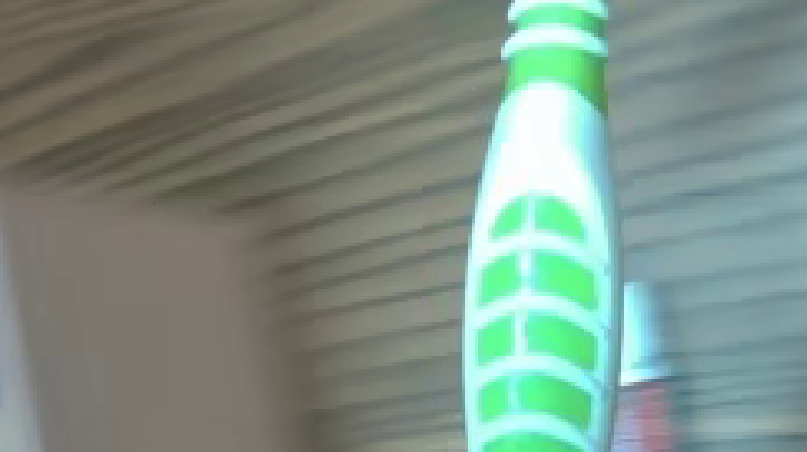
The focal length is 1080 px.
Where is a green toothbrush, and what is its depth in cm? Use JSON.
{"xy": [539, 324], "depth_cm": 8.6}
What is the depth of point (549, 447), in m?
0.086
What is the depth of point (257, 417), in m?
0.266
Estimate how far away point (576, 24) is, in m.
0.094
